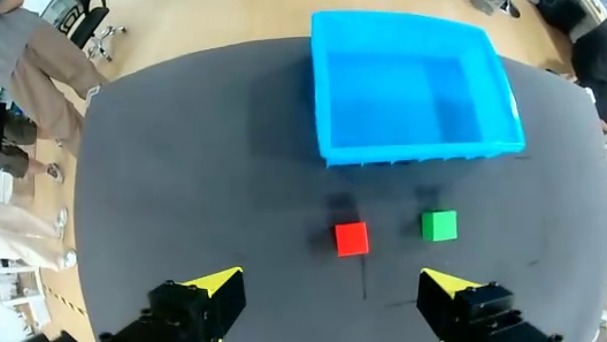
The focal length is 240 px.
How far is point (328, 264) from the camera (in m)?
0.25
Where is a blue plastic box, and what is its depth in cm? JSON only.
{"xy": [413, 86], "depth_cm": 27.7}
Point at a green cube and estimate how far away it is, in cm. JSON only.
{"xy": [438, 223], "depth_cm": 22.9}
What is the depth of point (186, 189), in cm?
25.2
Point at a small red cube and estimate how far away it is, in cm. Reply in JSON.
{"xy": [351, 236], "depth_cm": 22.6}
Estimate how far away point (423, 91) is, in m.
0.28
